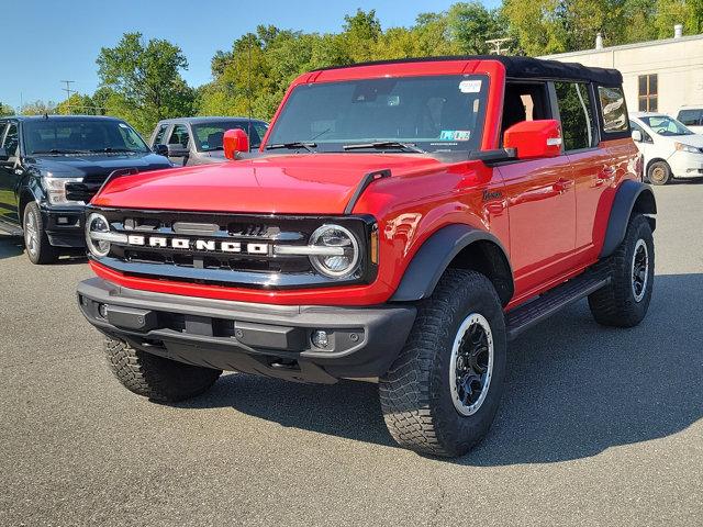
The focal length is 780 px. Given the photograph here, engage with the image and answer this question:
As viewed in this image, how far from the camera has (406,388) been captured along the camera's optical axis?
11.4 ft

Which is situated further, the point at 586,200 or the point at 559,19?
the point at 559,19

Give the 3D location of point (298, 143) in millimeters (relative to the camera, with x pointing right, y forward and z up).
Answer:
(-334, 4867, 754)

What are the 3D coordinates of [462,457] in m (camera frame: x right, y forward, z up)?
(0.54, 3.78, -0.94)

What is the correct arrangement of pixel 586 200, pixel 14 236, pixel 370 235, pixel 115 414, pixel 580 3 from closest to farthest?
pixel 370 235 → pixel 115 414 → pixel 586 200 → pixel 14 236 → pixel 580 3

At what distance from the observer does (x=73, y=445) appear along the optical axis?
4.02 meters

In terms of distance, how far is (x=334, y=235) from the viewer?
327cm

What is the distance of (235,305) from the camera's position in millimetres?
3412

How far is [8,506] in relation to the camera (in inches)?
132

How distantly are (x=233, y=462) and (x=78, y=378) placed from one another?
6.06ft

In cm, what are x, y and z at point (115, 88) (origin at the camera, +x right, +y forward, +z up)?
(-2016, 6644, 1499)

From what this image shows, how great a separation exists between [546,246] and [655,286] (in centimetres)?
326

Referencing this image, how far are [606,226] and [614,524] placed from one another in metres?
3.07

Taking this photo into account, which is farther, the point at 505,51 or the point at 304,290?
the point at 505,51

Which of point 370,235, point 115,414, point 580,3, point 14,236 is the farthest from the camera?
point 580,3

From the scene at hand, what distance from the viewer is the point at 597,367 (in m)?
5.14

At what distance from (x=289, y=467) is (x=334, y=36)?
4589 centimetres

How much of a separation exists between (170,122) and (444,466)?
11.3 m

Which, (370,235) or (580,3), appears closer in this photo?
(370,235)

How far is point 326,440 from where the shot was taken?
403 centimetres

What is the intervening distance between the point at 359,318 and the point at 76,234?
7131 millimetres

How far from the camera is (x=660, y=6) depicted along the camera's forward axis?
6181cm

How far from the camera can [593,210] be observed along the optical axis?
18.0 ft
